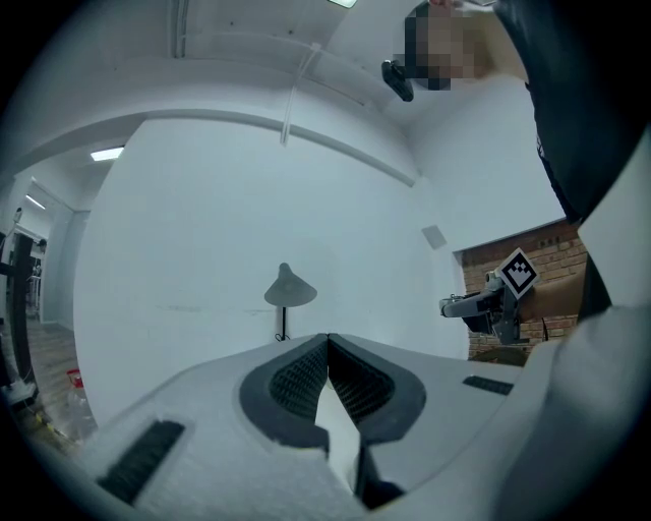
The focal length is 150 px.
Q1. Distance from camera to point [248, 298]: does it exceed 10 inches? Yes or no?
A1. Yes

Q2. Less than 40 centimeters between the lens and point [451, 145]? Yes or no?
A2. No

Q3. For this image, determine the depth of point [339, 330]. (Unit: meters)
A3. The depth is 0.697 meters.

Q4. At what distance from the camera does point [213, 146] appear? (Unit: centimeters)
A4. Somewhere near 59.6 centimeters.

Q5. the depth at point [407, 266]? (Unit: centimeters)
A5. The camera is 101.0 centimeters from point [407, 266].

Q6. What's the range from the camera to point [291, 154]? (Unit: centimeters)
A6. I'd estimate 79.4 centimeters.

